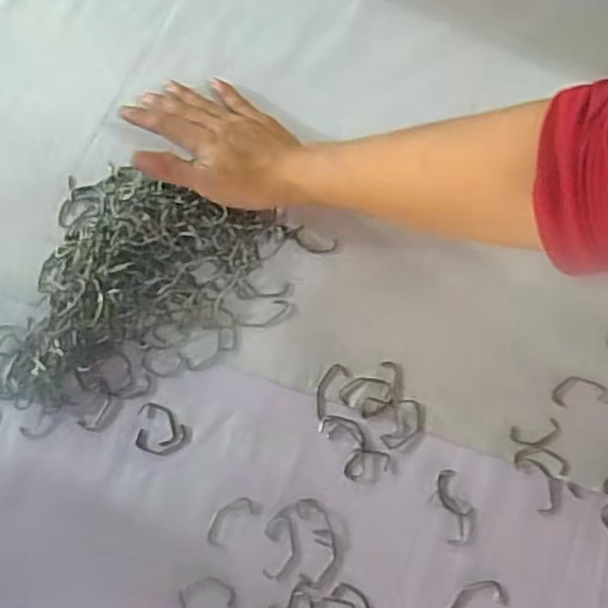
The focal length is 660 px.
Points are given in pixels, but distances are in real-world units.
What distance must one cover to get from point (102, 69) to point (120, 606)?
0.426 m

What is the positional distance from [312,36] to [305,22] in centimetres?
1.5

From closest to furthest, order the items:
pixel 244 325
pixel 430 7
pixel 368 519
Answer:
pixel 368 519
pixel 244 325
pixel 430 7

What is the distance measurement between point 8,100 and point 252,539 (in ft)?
1.338

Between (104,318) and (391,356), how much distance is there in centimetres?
20.8

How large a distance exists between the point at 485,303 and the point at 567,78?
21.0 cm

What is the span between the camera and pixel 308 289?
48.7cm

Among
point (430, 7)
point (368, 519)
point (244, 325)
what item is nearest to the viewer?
point (368, 519)

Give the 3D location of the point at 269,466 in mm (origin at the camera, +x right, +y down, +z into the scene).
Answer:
(-21, 111, 448)

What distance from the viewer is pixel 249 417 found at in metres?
0.462

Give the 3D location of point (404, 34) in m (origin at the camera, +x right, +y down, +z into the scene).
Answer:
(0.086, -0.224, 0.546)

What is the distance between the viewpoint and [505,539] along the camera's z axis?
16.10 inches

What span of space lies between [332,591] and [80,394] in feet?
0.730

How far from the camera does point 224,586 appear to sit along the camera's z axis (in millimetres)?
428

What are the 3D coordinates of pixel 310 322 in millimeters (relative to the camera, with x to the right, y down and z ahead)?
(7, 14, 480)

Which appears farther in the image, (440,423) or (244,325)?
(244,325)

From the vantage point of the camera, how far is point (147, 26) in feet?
1.963

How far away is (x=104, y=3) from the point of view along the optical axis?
1.989ft

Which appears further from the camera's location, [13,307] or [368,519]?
[13,307]

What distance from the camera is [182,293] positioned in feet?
1.624

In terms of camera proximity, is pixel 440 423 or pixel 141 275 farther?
pixel 141 275

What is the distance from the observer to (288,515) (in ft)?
1.429

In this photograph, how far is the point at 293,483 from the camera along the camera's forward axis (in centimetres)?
44.2
